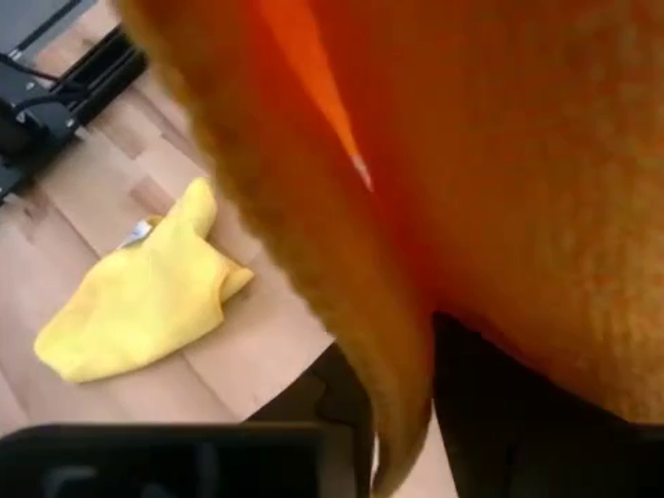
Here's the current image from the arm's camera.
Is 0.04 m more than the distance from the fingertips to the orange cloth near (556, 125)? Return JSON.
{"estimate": false}
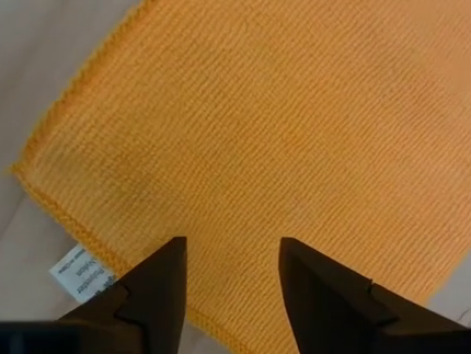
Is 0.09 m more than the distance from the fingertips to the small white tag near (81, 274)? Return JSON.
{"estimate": true}
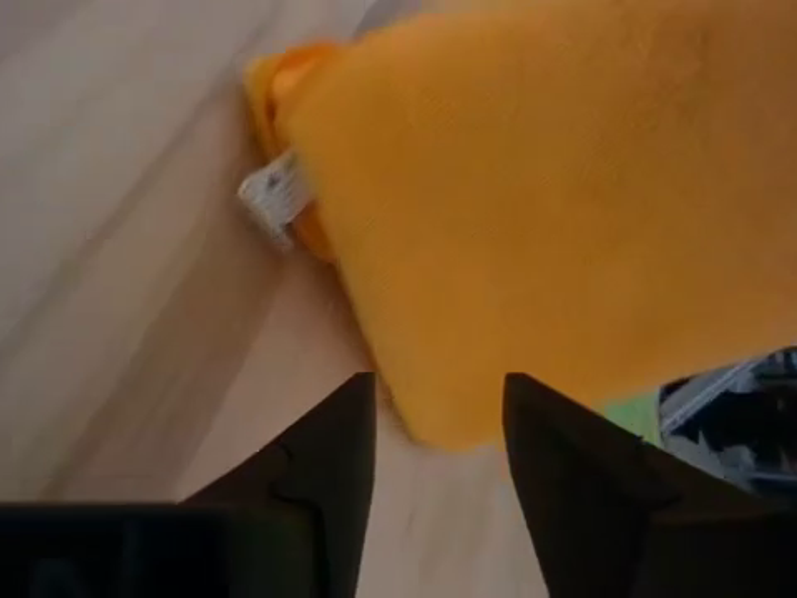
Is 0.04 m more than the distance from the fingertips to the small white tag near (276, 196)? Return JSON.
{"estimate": false}
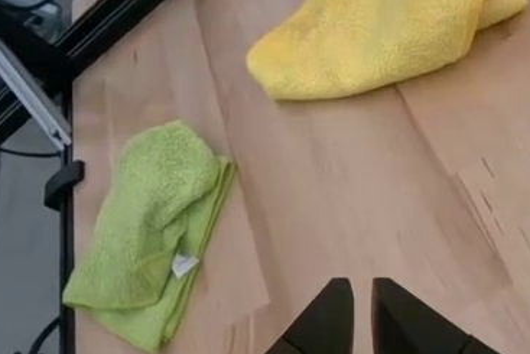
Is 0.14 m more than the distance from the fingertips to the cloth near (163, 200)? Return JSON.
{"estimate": false}
